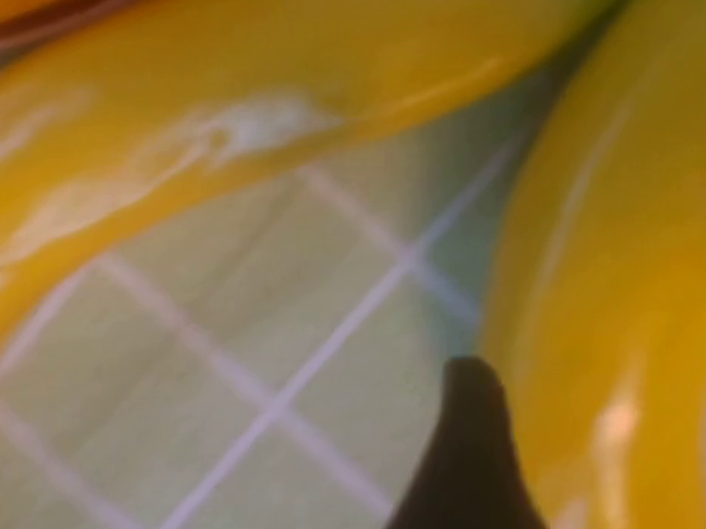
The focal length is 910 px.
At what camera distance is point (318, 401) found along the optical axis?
0.185 meters

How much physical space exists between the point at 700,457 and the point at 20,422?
0.136 meters

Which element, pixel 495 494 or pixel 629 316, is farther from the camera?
pixel 629 316

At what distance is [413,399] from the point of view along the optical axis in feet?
0.597

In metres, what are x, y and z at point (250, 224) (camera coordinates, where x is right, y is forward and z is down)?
(-0.020, 0.181, -0.008)

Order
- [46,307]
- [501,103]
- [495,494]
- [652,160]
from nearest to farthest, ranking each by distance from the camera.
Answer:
[495,494] → [652,160] → [501,103] → [46,307]

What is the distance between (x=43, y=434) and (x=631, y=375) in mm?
121

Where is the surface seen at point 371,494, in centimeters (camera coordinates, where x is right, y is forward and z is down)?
(0.4, 18.6, 4.7)

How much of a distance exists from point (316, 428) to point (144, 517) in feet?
0.139

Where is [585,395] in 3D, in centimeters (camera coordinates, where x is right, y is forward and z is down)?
(3.8, 15.0, 2.1)

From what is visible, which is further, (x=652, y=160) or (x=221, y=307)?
(x=221, y=307)

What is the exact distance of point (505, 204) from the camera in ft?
0.568

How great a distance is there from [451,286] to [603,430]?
0.041m

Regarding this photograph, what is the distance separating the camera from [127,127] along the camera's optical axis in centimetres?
15.2

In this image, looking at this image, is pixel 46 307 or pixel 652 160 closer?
pixel 652 160

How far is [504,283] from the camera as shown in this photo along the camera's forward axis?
6.13 inches

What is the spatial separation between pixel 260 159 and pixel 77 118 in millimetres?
31

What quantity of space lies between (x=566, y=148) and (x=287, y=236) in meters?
0.059

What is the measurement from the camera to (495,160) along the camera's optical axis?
17.2 cm

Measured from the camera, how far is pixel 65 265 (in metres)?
0.162

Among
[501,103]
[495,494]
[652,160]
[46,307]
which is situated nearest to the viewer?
[495,494]

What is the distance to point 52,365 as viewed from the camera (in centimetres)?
19.2

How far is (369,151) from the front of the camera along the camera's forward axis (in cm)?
17.6
